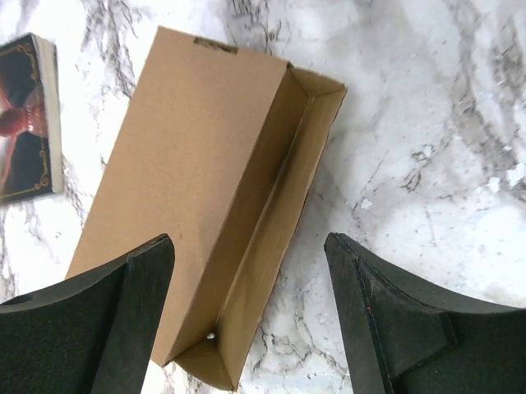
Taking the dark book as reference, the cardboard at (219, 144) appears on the right side in the photo.
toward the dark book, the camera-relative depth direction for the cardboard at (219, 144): farther
